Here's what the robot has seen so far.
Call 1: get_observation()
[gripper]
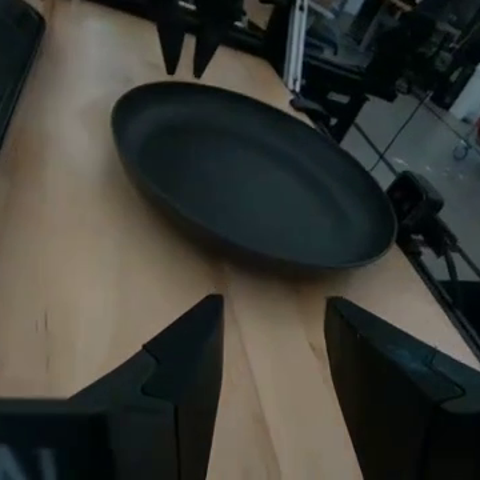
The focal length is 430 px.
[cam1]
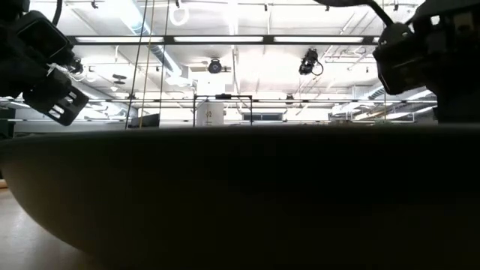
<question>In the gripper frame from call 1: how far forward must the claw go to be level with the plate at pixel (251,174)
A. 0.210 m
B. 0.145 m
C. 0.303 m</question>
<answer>C. 0.303 m</answer>
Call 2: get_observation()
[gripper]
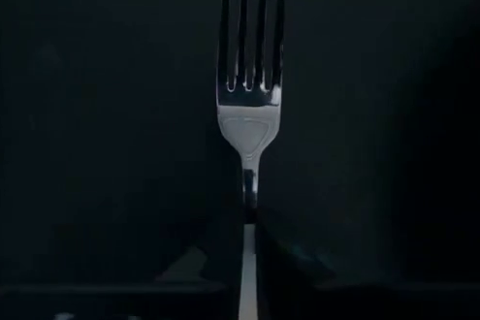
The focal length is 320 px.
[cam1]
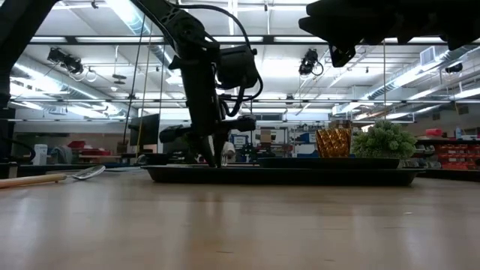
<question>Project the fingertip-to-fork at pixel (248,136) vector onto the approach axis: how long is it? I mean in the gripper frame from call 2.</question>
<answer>0.006 m</answer>
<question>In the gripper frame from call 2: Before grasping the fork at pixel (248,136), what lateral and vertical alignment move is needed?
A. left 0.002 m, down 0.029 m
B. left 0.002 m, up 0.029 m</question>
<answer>B. left 0.002 m, up 0.029 m</answer>
